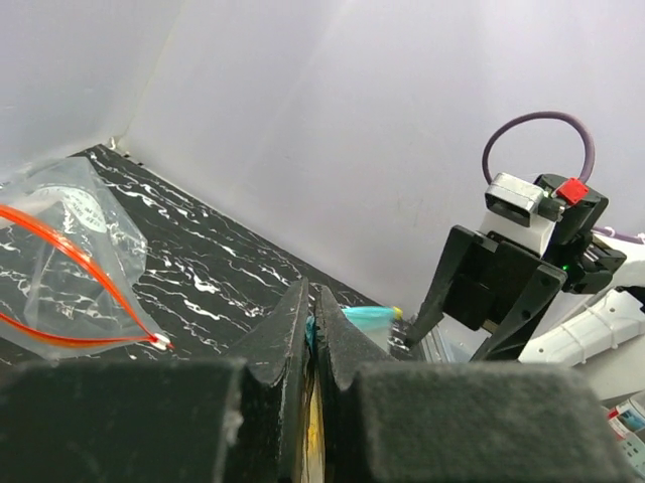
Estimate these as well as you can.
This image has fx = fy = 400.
Identify the one closer to the camera: the spot at (81,207) or the spot at (225,102). Answer in JSON.

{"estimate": "spot at (81,207)"}

Can you tell me which is farther away, the spot at (252,175) or the spot at (272,16)? Answer in JSON.

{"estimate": "spot at (252,175)"}

Determine whether the spot at (418,194) is located at a distance greater than 60 cm from the camera. Answer in JSON.

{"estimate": true}

I need the actual distance from the spot at (252,175) to the spot at (225,102), not the on-screen one. Answer in centimeters. Answer in JSON.

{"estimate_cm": 15.1}

Give me the depth of the spot at (293,27). Answer in centimeters. Answer in JSON.

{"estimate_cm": 70.6}

Range to the spot at (531,170) in centimeters? Answer in JSON.

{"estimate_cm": 74.2}

Q: distance between the spot at (272,16) and the spot at (418,194) in centimeters? Answer in JSON.

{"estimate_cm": 43.2}

